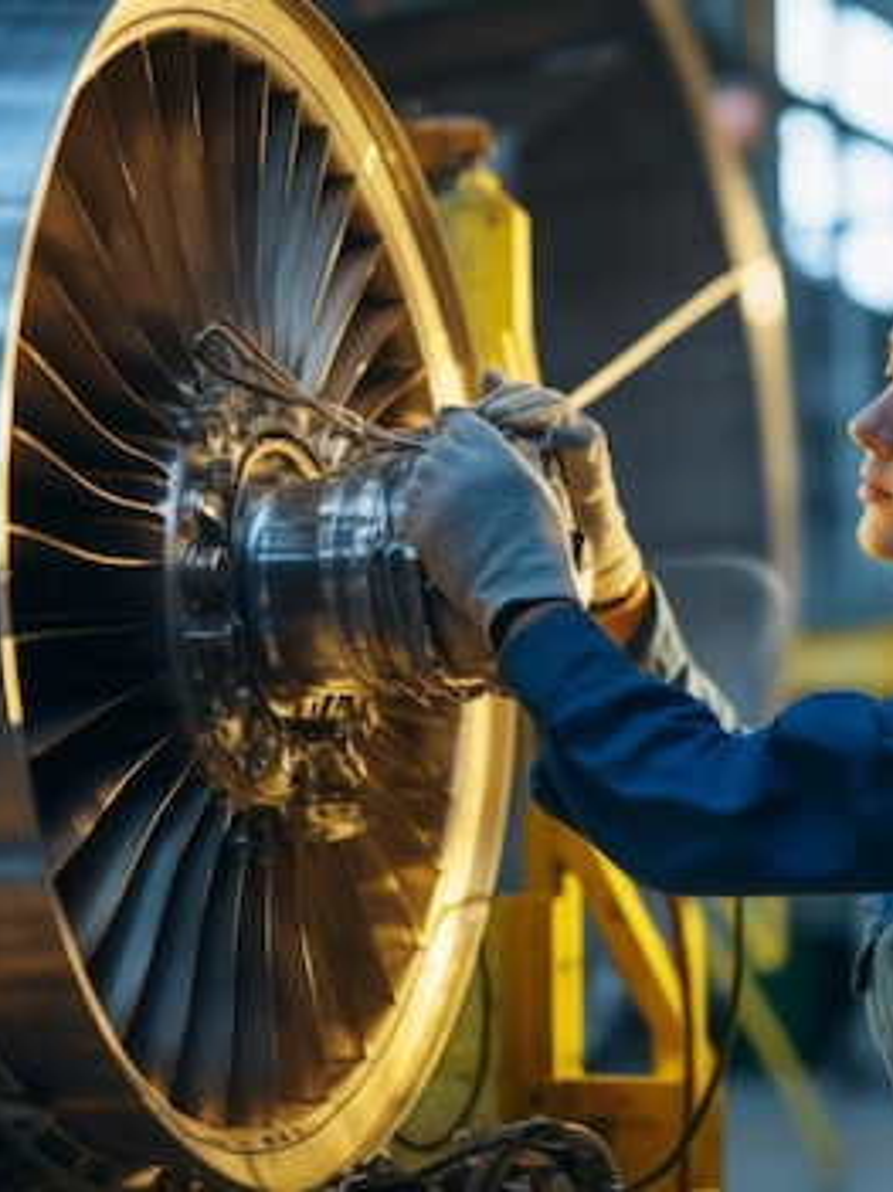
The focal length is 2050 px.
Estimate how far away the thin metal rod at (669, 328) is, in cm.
212.9
